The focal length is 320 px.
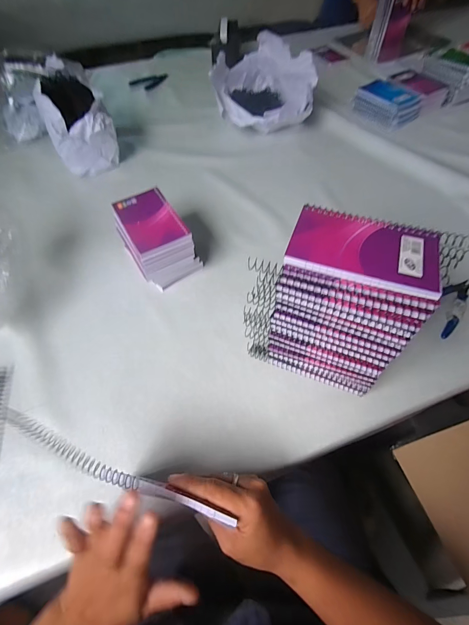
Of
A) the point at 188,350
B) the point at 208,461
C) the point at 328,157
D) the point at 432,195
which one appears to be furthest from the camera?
the point at 328,157

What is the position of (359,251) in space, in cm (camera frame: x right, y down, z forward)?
(11.3, -5.5, 28.5)

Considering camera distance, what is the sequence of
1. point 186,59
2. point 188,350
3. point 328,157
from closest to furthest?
point 188,350
point 328,157
point 186,59

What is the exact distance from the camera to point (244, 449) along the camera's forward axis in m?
0.373

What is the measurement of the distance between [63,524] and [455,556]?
518 millimetres

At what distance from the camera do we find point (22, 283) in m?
0.479

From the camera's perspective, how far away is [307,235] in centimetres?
29.6

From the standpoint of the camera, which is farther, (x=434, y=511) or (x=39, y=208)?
(x=39, y=208)

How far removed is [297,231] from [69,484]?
36.9 cm

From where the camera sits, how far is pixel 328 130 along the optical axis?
753mm

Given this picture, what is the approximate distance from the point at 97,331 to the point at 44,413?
126 millimetres

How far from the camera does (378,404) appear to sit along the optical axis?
15.75 inches

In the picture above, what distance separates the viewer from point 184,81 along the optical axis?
92.0 cm

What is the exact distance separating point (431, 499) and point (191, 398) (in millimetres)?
393

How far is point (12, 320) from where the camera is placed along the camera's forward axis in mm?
458

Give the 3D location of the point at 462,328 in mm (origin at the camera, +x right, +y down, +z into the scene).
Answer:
(327, 22, 452)

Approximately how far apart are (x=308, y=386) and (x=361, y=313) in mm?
159

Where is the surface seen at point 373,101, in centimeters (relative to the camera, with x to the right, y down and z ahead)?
(33.6, -51.0, 76.1)

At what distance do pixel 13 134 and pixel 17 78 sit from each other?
118 millimetres

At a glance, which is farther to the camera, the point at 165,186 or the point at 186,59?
the point at 186,59

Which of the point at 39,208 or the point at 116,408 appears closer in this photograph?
the point at 116,408

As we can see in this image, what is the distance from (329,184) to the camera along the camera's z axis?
2.108 ft

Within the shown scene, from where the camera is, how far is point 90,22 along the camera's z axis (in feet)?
5.018
